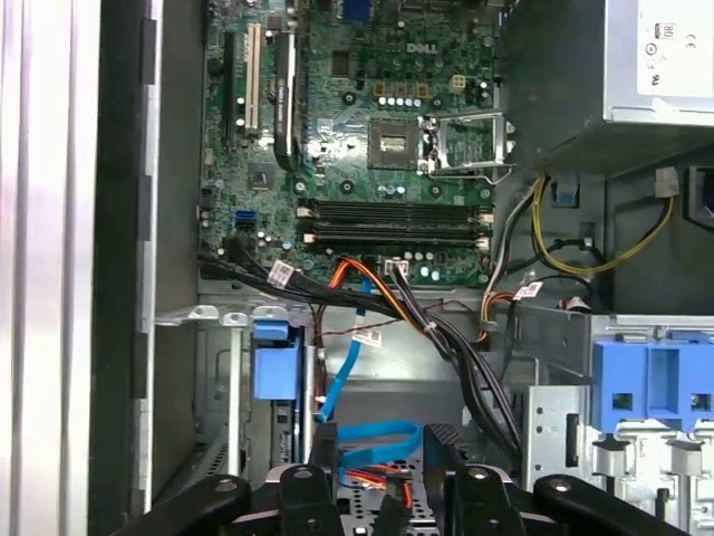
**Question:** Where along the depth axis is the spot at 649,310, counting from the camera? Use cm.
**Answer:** About 32.9 cm from the camera.

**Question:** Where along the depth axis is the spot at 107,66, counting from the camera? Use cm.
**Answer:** About 20.7 cm from the camera.

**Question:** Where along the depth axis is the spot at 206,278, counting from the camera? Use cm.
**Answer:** About 36.6 cm from the camera.

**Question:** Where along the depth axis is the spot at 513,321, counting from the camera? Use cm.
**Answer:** About 31.3 cm from the camera.

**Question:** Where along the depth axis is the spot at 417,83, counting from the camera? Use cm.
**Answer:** About 37.5 cm from the camera.

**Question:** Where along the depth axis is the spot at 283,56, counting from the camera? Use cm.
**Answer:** About 30.0 cm from the camera.

